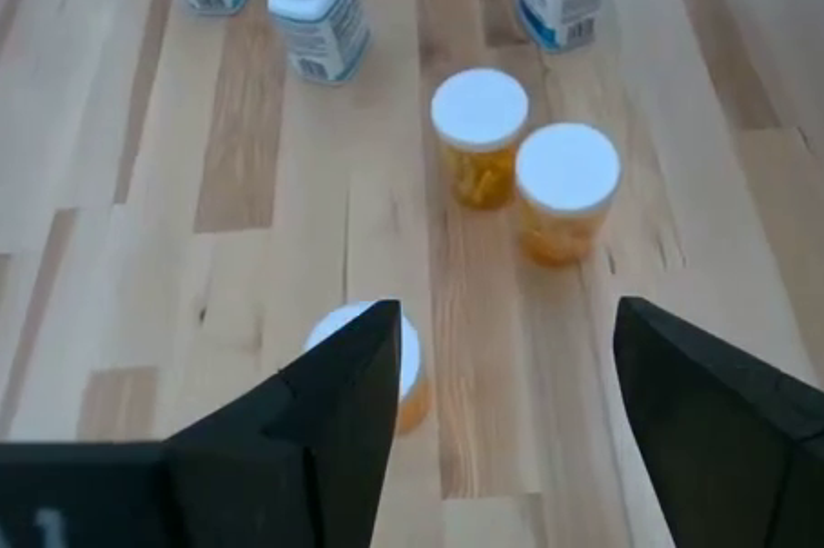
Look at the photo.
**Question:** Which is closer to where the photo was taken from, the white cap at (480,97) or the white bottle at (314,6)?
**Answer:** The white cap.

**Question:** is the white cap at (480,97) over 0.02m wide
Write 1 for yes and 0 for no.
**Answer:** 1

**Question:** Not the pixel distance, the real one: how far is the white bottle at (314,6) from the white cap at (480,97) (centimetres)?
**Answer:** 11.7cm.

